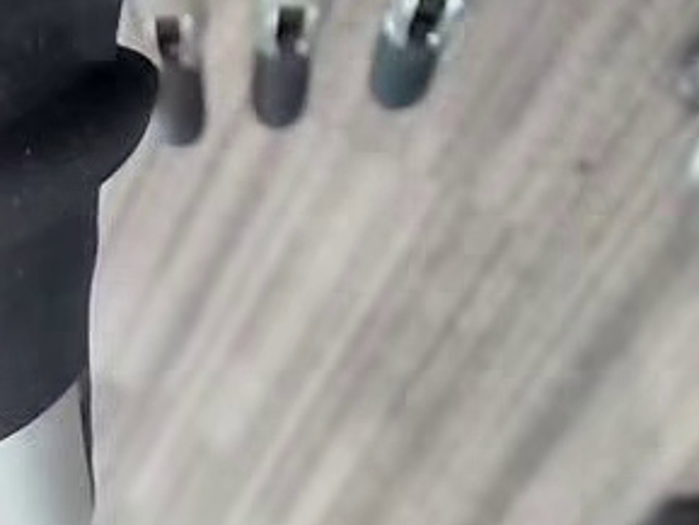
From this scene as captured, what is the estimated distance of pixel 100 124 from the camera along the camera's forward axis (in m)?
0.071

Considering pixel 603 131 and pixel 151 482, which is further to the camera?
pixel 151 482

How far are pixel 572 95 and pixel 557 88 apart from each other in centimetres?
1.1

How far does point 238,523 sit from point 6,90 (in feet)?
2.085

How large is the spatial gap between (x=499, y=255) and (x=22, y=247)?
52.1 centimetres

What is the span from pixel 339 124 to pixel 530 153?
0.470ft

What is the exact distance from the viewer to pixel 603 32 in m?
0.530

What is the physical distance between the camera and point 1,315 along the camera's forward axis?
0.244 feet

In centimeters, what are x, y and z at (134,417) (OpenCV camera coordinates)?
(-19.2, 13.8, 64.4)

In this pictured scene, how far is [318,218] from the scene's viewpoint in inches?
23.12

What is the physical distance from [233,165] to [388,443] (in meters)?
0.258

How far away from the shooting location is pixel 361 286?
59.2 centimetres

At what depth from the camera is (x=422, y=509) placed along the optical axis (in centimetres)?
61.8

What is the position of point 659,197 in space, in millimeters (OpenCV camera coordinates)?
(215, -48, 546)

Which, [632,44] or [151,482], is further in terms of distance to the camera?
[151,482]

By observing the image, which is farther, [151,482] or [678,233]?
[151,482]

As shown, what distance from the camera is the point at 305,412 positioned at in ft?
2.029

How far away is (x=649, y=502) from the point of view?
588mm

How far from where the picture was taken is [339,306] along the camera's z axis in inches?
23.52

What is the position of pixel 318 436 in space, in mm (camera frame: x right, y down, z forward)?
(-28, 143, 620)

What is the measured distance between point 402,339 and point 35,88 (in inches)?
21.22
